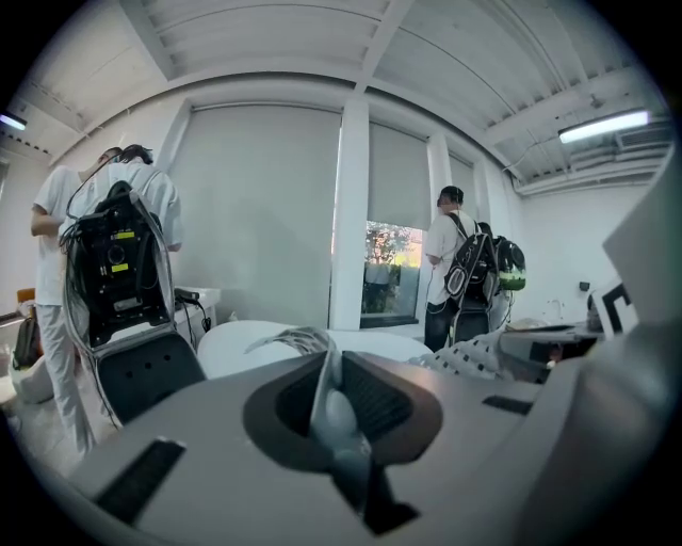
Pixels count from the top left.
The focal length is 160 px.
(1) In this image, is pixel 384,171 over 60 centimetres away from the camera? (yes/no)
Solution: Yes
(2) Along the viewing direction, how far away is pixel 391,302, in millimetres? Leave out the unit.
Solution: 1599
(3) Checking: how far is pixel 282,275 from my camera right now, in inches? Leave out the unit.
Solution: 45.1
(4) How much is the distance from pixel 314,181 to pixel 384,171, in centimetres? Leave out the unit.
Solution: 64.5
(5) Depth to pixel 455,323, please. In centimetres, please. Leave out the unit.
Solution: 78.7
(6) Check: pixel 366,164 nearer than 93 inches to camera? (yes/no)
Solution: Yes
